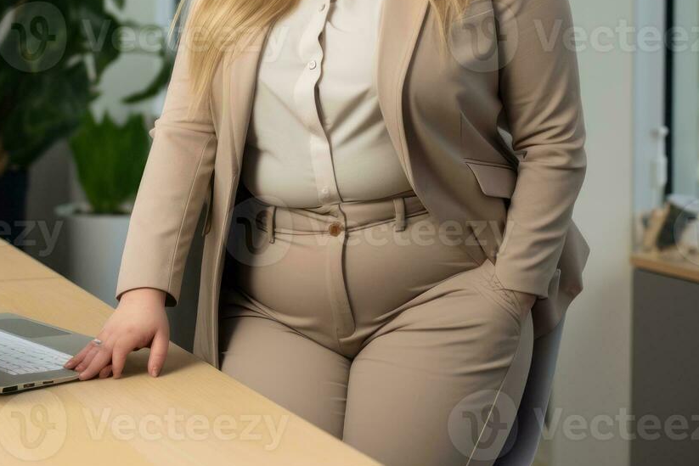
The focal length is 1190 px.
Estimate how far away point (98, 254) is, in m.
3.830
